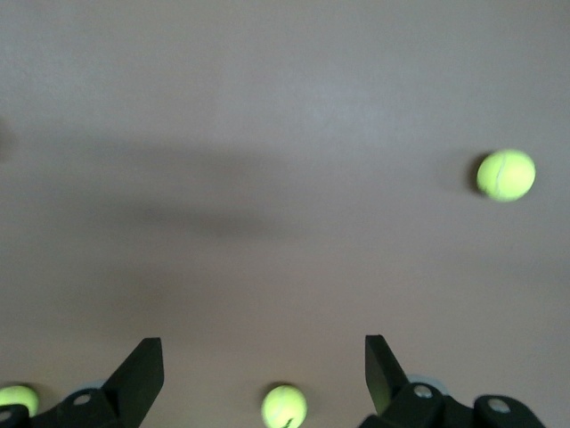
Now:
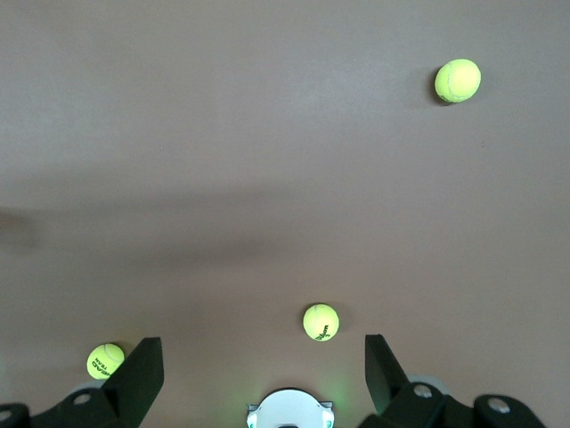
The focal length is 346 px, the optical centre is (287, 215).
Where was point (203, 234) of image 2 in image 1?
[167, 280]
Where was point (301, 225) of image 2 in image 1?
[286, 293]
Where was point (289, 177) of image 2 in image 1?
[285, 238]
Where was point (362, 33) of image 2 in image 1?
[408, 91]
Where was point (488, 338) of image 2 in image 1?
out of view
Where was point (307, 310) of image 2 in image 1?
[272, 391]
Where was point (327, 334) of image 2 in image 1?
[289, 427]
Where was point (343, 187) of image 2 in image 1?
[344, 262]
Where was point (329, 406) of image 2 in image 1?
out of view
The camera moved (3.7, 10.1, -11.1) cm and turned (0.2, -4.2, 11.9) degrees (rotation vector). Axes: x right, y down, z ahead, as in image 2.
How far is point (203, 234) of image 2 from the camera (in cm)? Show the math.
In image 1: (167, 280)
Lens distortion: small
Corrected for the turn = (167, 280) rotated by (-0.2, 4.2, -11.9) degrees = (210, 300)
Parallax in y = 300 - 234 = 66 px
Pixels from centre = 300 - 215 = 85 px
Depth = (focal length * move down - pixels from centre * move ahead) / parallax = (346 * 10.1 - 85 * (-11.1)) / 66 = (3494.6 - (-943.5)) / 66 = 4438.1 / 66 = 67.2 cm
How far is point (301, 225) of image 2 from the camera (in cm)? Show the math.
In image 1: (286, 293)
Lens distortion: small
Corrected for the turn = (286, 293) rotated by (-0.2, 4.2, -11.9) degrees = (328, 290)
Parallax in y = 290 - 225 = 65 px
Pixels from centre = 290 - 215 = 75 px
Depth = (focal length * move down - pixels from centre * move ahead) / parallax = (346 * 10.1 - 75 * (-11.1)) / 65 = (3494.6 - (-832.5)) / 65 = 4327.1 / 65 = 66.6 cm
